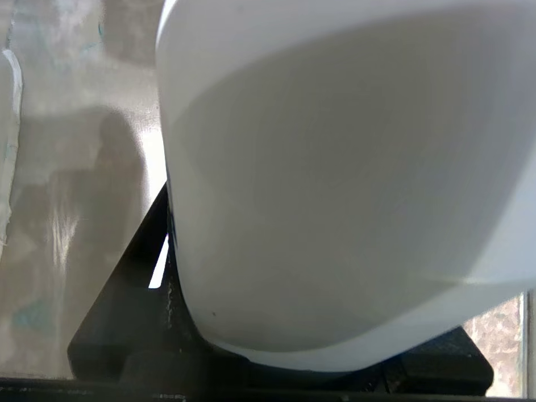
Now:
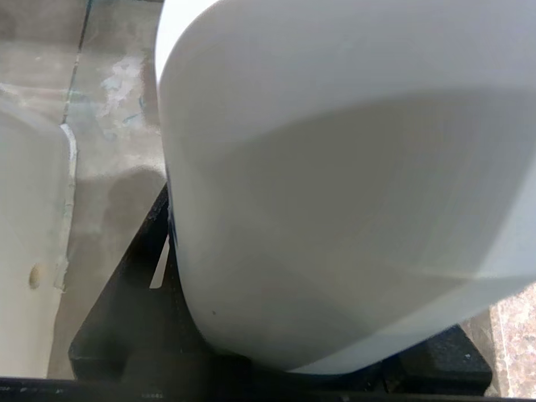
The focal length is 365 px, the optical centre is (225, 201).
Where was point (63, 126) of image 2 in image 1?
[6, 52]
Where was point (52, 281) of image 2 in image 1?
out of view
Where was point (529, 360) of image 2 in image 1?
[496, 338]
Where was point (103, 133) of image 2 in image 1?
[54, 64]
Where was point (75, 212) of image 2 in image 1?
[20, 154]
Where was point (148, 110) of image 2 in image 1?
[108, 39]
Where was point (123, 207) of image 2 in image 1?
[75, 151]
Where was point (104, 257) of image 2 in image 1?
[52, 207]
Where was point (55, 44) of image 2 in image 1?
out of view
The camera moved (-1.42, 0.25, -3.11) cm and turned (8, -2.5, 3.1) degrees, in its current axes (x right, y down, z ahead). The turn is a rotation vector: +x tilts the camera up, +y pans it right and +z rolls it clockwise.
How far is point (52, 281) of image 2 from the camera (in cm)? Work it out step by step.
In image 1: out of view, so can't triangulate
Estimated depth ≈ 28.2 cm
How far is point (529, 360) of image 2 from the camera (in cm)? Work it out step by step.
In image 1: (496, 338)
Lens distortion: too large to triangulate
Estimated depth ≈ 23.6 cm
